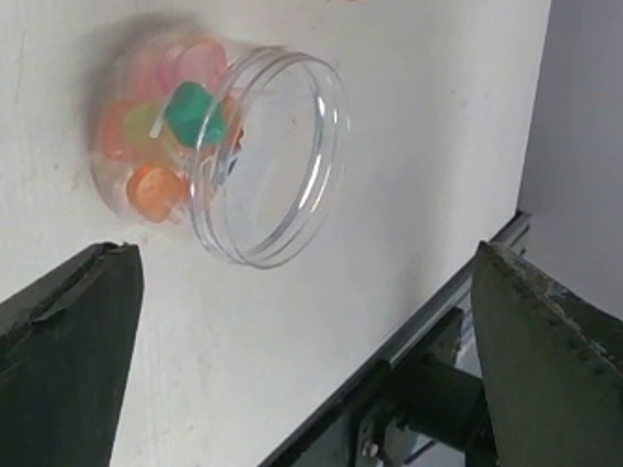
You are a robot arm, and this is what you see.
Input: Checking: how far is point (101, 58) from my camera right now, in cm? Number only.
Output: 28.8
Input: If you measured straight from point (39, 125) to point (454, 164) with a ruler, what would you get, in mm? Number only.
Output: 428
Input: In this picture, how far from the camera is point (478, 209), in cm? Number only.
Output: 73.3
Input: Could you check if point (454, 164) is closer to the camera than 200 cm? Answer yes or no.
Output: Yes
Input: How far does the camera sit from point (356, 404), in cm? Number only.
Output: 60.4
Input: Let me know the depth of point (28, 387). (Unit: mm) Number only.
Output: 94
